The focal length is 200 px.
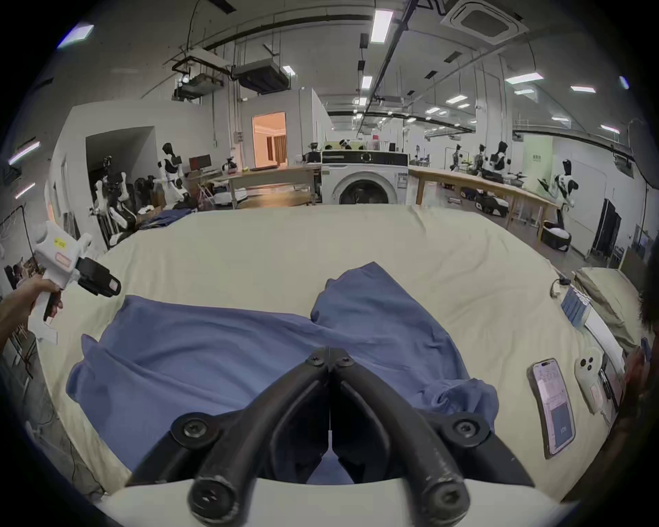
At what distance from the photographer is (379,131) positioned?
6291mm

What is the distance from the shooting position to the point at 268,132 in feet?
17.791

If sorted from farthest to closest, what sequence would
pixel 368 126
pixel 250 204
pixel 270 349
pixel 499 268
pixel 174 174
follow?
pixel 368 126 > pixel 174 174 > pixel 250 204 > pixel 499 268 > pixel 270 349

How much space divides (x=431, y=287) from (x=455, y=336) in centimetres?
12.1

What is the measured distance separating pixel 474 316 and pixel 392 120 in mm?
8327

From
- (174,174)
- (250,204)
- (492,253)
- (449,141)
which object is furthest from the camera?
(449,141)

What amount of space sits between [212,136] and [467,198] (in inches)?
293.56

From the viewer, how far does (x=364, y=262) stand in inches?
17.07

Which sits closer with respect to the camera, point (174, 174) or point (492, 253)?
point (492, 253)

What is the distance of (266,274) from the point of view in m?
0.402

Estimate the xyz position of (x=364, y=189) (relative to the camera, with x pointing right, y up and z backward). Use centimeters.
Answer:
(24.4, 51.3, -127.5)

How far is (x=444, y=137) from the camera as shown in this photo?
541.7 cm

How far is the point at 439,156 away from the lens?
5.856m

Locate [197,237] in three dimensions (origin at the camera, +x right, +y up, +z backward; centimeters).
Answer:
(-48.3, 9.6, -60.9)

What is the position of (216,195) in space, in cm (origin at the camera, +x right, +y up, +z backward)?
(-228.8, 138.9, -337.4)

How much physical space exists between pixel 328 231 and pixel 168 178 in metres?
3.858

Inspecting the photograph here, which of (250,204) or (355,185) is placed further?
(250,204)

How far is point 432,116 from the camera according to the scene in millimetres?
5535

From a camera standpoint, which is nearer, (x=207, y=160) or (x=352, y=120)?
(x=207, y=160)

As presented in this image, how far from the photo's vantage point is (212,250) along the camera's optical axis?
20.30 inches

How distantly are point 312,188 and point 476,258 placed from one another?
54.29 inches

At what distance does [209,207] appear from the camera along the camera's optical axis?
3689 millimetres

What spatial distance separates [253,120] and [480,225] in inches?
269.47
